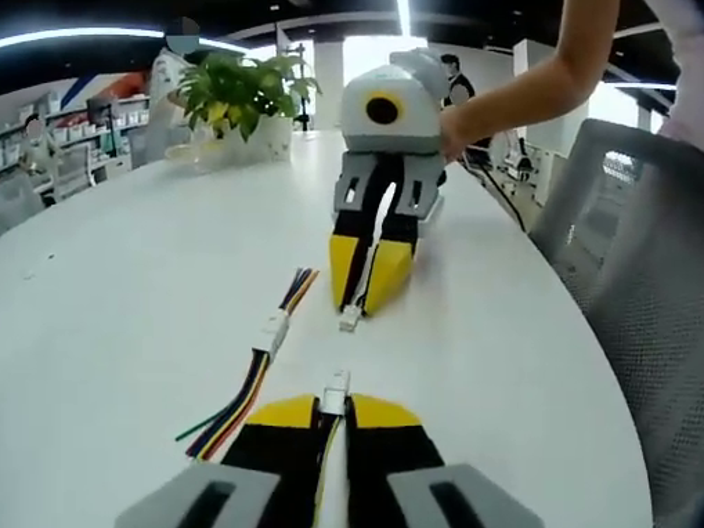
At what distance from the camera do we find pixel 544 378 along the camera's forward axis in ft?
0.426

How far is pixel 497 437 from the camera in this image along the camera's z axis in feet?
0.341

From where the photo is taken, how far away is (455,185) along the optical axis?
49.5 cm

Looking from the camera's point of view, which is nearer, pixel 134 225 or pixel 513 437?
pixel 513 437

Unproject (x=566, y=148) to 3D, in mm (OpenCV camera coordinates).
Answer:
(3384, -1769, 3385)

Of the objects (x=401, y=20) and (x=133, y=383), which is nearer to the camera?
(x=133, y=383)

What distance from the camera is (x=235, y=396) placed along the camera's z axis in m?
0.125

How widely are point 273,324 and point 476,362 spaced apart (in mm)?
120

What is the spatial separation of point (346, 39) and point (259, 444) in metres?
6.278

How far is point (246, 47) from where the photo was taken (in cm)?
474.6

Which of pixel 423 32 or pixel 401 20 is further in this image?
pixel 423 32

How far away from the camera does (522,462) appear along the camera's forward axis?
90 millimetres

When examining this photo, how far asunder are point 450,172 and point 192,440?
661 mm

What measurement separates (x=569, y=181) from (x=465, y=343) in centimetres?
24.9

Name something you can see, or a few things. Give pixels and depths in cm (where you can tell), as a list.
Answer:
- white table (62, 318)
- spare cable (259, 343)
- small white connector (350, 319): 17.4 cm
- mesh chair (678, 290)
- potted plant (235, 86): 56.6 cm

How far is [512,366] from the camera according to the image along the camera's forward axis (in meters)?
0.141

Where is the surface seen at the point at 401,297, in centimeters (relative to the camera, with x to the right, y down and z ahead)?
(3.5, 2.4, 20.1)

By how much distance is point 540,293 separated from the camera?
0.202m
